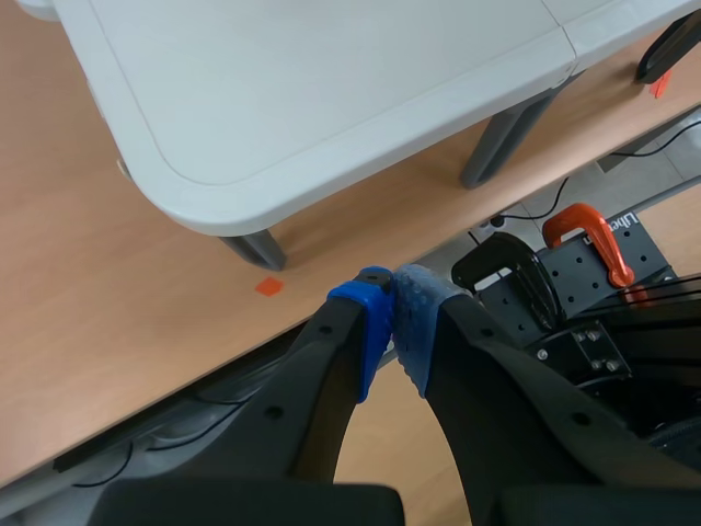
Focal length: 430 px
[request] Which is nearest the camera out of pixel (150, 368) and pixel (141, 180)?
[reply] pixel (141, 180)
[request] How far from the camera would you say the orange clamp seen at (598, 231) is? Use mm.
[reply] 430 millimeters
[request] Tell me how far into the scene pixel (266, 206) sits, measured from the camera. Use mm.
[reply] 249 millimeters
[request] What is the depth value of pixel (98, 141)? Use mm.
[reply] 490 millimeters
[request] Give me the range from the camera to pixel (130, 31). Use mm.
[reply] 262 millimeters
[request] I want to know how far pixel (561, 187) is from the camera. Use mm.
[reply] 1175 millimeters
